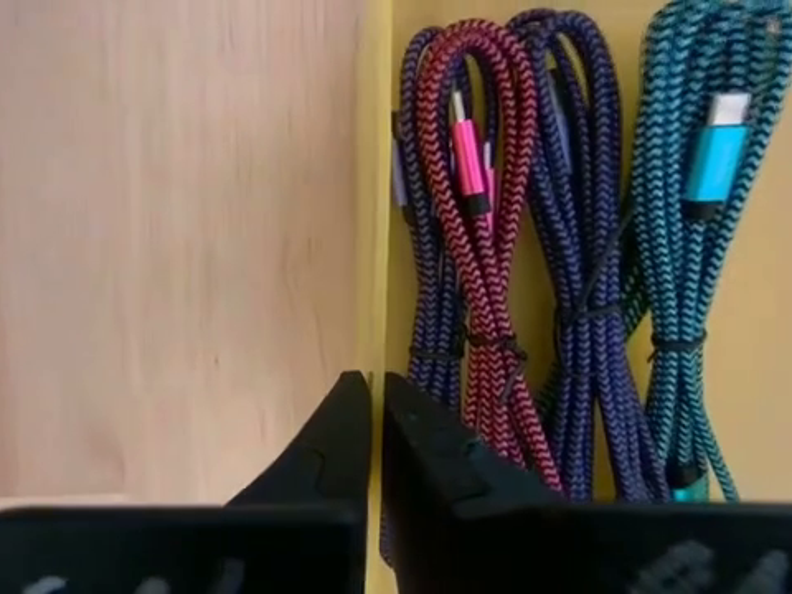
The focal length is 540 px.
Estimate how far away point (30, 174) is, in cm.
15.1
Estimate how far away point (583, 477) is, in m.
0.146
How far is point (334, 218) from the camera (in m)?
0.159
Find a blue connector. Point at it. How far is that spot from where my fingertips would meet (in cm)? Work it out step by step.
Where the fingertips would meet: at (374, 390), depth ≈ 10.9 cm
Blue connector: at (720, 147), depth ≈ 13.0 cm
Forward = object depth - fingertip depth = 13.0 - 10.9 = 2.1 cm
Right of the fingertips ≈ 8.7 cm
Down from the fingertips ≈ -5.6 cm
Straight-line distance = √(forward² + right² + down²) = √(2.1² + 8.7² + (-5.6)²) = 10.6 cm
